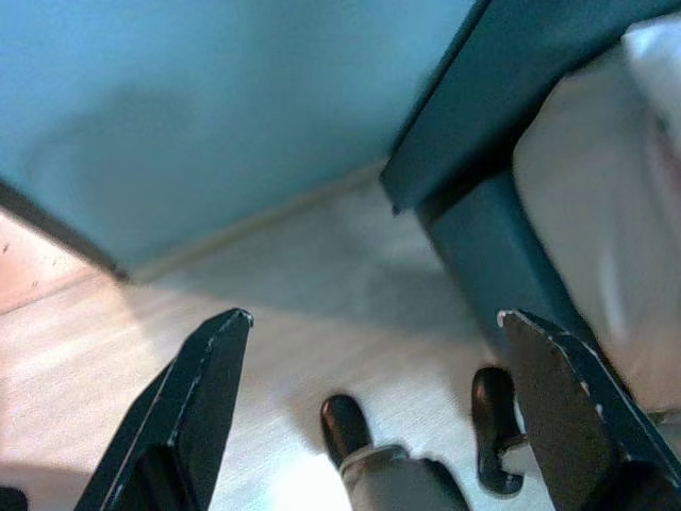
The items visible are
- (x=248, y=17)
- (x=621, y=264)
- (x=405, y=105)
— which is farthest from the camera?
(x=405, y=105)

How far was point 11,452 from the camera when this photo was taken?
1.911 ft

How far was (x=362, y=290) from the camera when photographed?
2.338ft

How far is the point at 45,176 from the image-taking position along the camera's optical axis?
14.36 inches

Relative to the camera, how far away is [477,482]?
66.3cm

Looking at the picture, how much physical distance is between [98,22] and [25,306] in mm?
528

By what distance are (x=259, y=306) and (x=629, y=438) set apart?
24.96 inches

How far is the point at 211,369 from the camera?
3.26 inches

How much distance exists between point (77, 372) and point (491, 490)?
25.00 inches

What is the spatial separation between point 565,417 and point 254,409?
60.8 cm

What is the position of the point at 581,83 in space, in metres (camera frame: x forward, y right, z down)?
(0.399, 0.222, -0.157)

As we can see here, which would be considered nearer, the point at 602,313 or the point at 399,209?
the point at 602,313

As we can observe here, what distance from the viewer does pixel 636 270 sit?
397 mm

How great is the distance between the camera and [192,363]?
8.1 centimetres

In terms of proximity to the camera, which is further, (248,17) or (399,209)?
(399,209)

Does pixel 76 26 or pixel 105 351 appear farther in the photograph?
pixel 105 351

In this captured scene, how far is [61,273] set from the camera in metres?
0.639

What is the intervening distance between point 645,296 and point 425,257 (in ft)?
1.293

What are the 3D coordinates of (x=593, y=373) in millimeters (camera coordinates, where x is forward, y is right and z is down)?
(77, 45, 22)

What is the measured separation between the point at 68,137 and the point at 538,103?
45.2cm

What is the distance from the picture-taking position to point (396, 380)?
680 mm

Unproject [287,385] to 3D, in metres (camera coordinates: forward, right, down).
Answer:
(0.646, -0.083, 0.200)

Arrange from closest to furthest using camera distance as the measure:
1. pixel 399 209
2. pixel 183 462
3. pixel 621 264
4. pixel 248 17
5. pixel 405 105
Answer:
pixel 183 462
pixel 248 17
pixel 621 264
pixel 405 105
pixel 399 209
